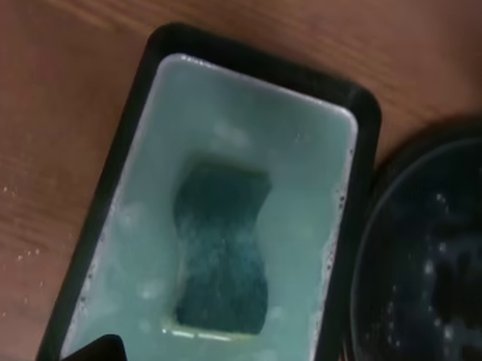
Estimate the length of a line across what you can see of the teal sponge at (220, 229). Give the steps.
Actual span ≈ 12.3 cm
Edges: (218, 330), (222, 165)
Span in pixels = √((222 - 218)² + (330 - 165)²) = 165 px
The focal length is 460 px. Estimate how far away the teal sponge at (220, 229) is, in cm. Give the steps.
Distance = focal length · actual span / span in pixels = 460 · 12.3 / 165 = 34.3 cm
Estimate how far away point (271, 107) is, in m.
0.38
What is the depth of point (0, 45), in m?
0.33
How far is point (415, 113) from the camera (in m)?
0.42
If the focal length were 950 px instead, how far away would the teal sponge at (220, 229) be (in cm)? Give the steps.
Distance = focal length · actual span / span in pixels = 950 · 12.3 / 165 = 70.8 cm
